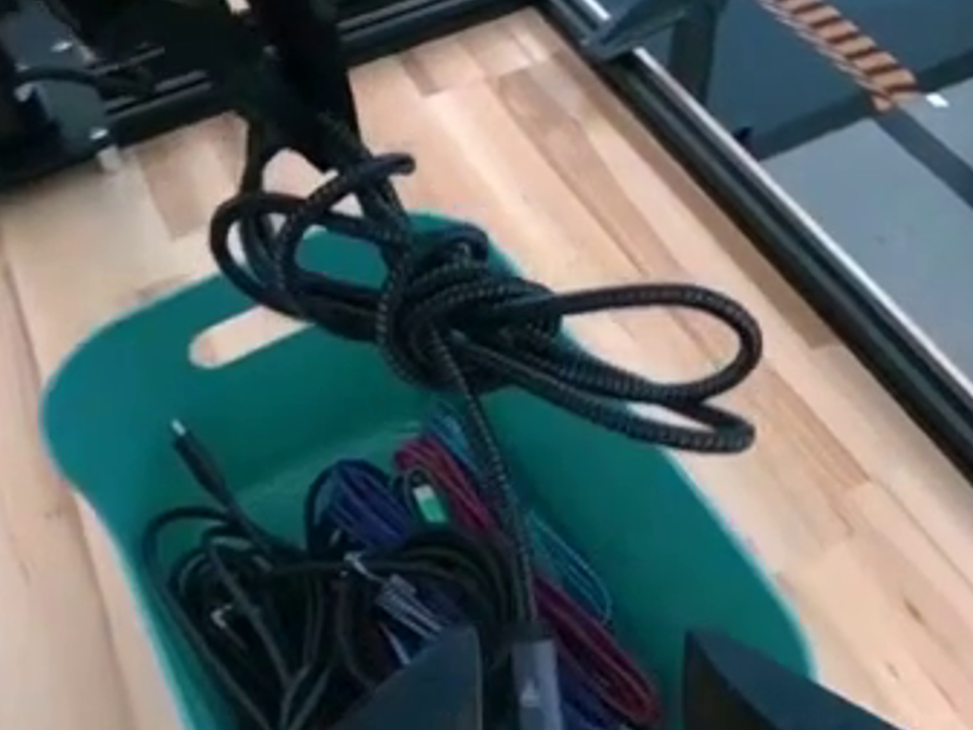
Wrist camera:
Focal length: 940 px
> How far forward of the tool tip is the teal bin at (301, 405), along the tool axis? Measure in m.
0.328
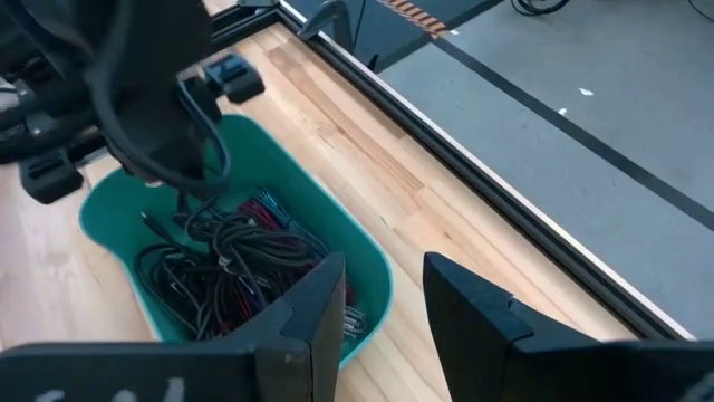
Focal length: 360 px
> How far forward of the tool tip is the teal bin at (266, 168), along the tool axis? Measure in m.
0.299
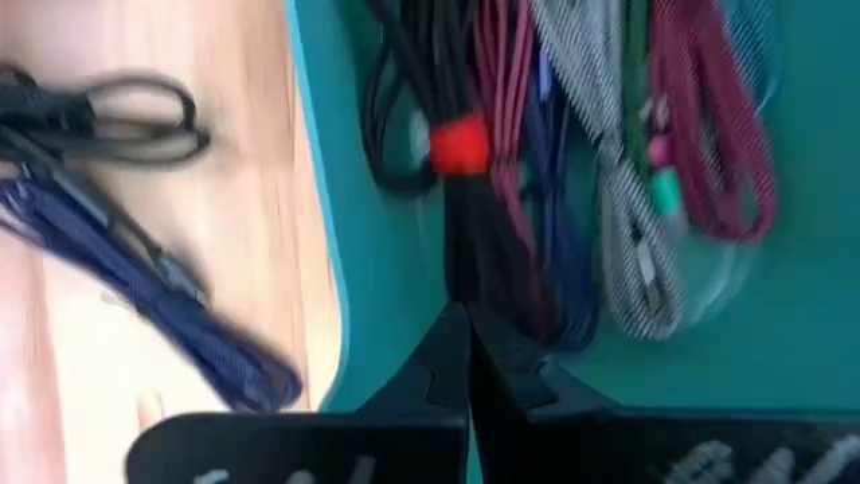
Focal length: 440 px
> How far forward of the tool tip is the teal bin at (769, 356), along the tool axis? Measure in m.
0.045
